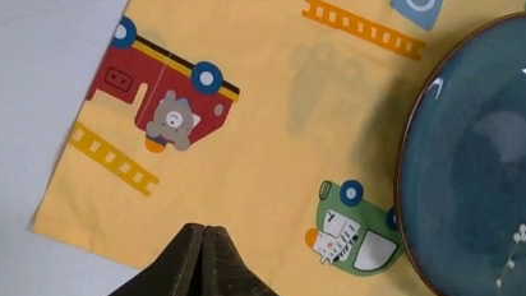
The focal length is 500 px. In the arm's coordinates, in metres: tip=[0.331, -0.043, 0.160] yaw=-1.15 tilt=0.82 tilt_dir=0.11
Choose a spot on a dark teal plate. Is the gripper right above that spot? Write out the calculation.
Dark teal plate: at (512, 179)
Spot straight below the gripper: (131, 178)
Error right in the image ≈ 0.281 m
Error up in the image ≈ -0.012 m
Image right, in the arm's axes = (cos(yaw), sin(yaw)) = (cos(-1.15), sin(-1.15)) = (0.408, -0.913)
Image up, in the arm's axes = (-sin(yaw), cos(yaw)) = (0.913, 0.408)
Move = error right × image right + error up × image up = 0.281 × (0.408, -0.913) + (-0.012) × (0.913, 0.408) = (0.104, -0.261) m
Target = tip + move = (0.331, -0.043) + (0.104, -0.261) = (0.435, -0.304) m
Length of the move = √(0.104² + (-0.261)²) = 0.281 m
Lined up (within 0.02 m)? 0.281 ≥ 0.02, so no
